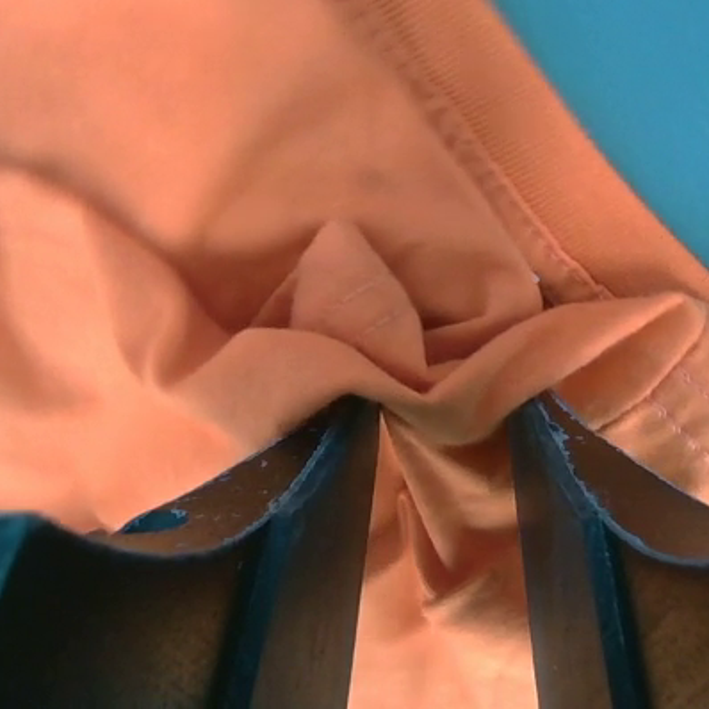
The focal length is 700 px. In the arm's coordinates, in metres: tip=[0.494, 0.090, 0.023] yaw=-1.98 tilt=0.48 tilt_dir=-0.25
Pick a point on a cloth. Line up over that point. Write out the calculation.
Cloth: at (236, 170)
Spot straight below the gripper: (442, 382)
Error right in the picture ~ -0.038 m
Error up in the picture ~ 0.046 m
Picture right, in the arm's axes = (cos(yaw), sin(yaw)) = (cos(-1.98), sin(-1.98)) = (-0.398, -0.917)
Picture up, in the arm's axes = (-sin(yaw), cos(yaw)) = (0.917, -0.398)
Move = error right * picture right + error up * picture up = -0.038 * (-0.398, -0.917) + 0.046 * (0.917, -0.398) = (0.057, 0.017) m
Target = tip + move = (0.494, 0.090) + (0.057, 0.017) = (0.551, 0.107) m
Length of the move = sqrt(0.057**2 + 0.017**2) = 0.059 m
Lined up before the move (within 0.02 m)? 0.059 >= 0.02, so no
